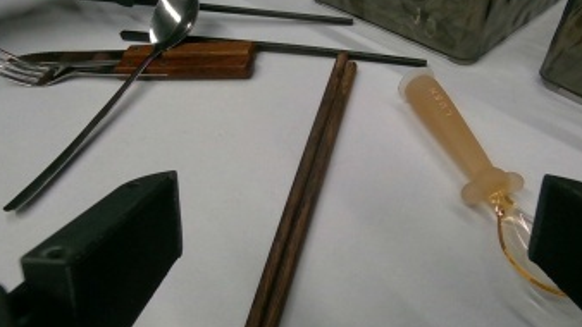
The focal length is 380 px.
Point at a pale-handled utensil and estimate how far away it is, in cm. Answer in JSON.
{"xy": [493, 185], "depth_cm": 15.4}
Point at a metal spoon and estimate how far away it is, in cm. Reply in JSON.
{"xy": [176, 11], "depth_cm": 26.4}
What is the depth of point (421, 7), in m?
0.223
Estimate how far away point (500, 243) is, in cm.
14.6
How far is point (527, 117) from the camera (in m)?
0.189
